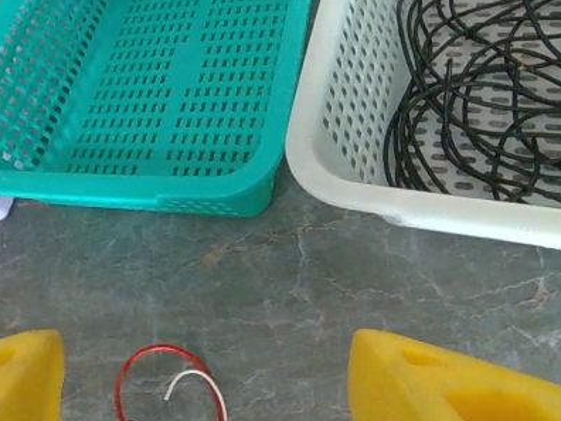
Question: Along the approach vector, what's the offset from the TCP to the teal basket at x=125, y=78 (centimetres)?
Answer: 40.6

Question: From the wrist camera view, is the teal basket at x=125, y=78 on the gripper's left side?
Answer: Yes

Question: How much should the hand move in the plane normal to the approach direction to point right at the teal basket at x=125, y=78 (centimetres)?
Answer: 7.2 left, 8.9 down

